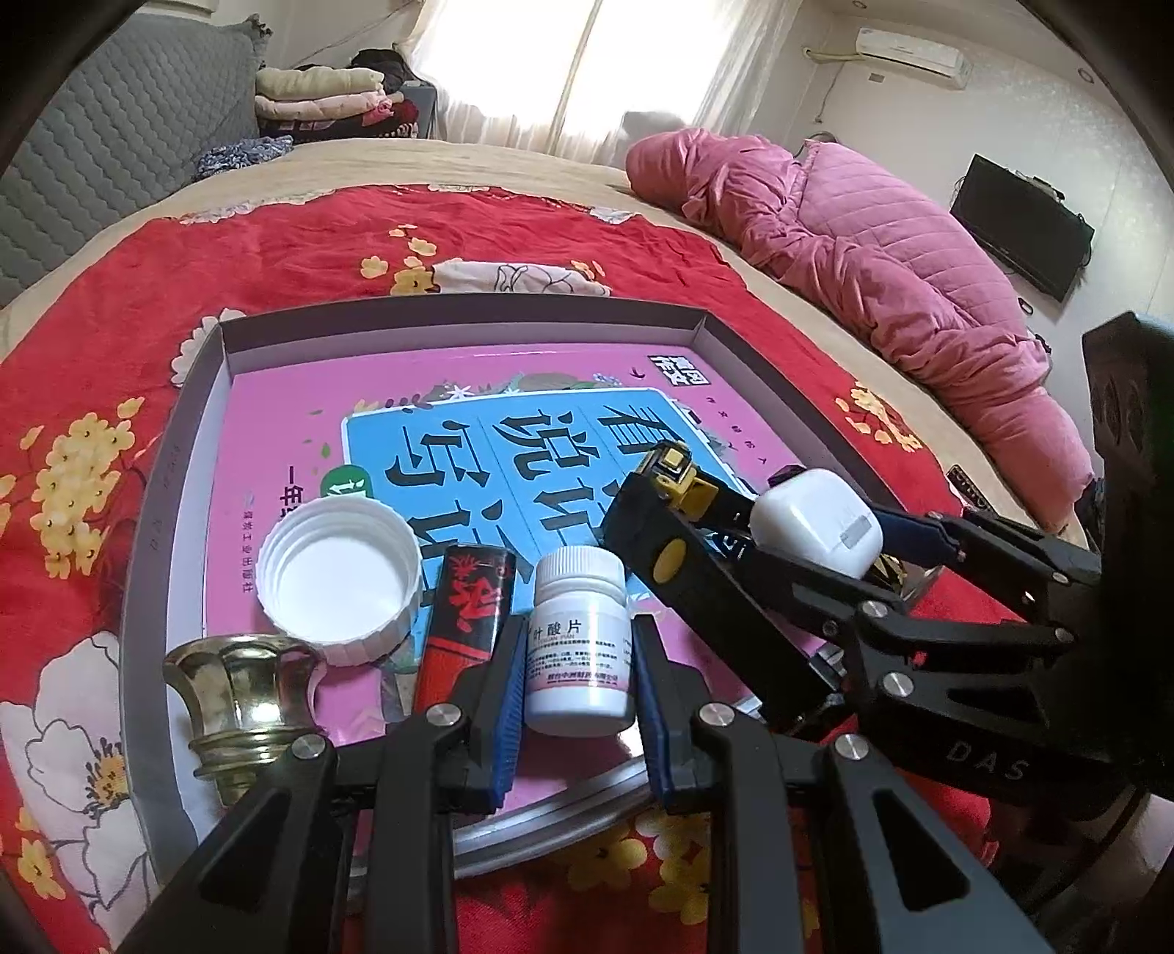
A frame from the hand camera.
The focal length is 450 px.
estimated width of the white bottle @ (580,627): 2.5 centimeters
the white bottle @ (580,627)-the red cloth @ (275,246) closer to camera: the white bottle
